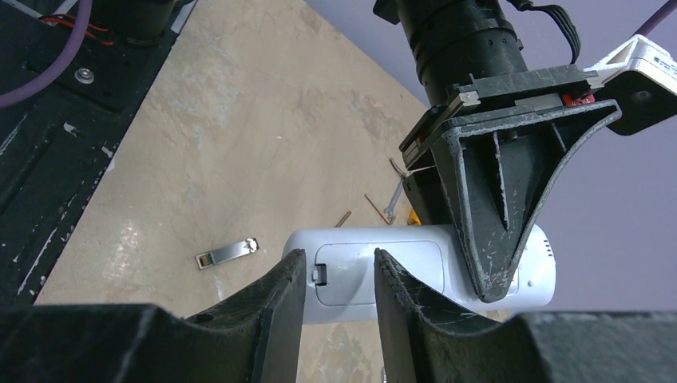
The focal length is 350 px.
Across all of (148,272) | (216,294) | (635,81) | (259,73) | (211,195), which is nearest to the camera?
(635,81)

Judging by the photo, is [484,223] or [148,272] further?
[148,272]

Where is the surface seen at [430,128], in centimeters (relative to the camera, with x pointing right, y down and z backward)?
(4.6, -3.6, -18.5)

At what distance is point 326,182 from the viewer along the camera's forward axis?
453 mm

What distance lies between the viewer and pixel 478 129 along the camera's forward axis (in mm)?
159

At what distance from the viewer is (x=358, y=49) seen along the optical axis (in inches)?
24.83

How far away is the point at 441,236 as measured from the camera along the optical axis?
0.563 ft

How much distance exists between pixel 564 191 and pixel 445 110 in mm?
696

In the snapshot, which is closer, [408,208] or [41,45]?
[41,45]

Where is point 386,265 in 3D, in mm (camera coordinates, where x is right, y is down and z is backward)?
(14, 24, -119)

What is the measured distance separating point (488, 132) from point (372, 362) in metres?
0.330

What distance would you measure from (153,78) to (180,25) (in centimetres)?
8.8

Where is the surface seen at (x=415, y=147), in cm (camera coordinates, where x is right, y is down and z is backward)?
(4.0, -2.8, -19.7)

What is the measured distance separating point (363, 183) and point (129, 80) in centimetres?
30.6

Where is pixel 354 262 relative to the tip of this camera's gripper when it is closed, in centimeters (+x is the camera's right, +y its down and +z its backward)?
(0.6, 0.4, -0.8)

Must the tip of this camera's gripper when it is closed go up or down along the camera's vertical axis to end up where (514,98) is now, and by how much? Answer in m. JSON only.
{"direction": "up", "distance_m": 0.075}

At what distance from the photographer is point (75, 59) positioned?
11.51 inches

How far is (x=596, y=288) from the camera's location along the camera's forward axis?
613 millimetres

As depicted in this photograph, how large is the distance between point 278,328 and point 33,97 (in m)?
0.310

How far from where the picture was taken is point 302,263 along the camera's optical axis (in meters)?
0.132

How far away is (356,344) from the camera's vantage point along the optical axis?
394mm

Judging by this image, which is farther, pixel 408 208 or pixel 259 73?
pixel 408 208

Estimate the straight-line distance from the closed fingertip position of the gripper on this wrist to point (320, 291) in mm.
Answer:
18

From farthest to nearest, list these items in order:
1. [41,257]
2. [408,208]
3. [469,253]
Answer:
[408,208] > [41,257] > [469,253]

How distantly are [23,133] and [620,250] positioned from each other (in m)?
0.823

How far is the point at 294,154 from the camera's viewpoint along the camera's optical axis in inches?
17.01

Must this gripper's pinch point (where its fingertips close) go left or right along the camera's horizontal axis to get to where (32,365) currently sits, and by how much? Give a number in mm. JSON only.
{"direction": "left", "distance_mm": 26}
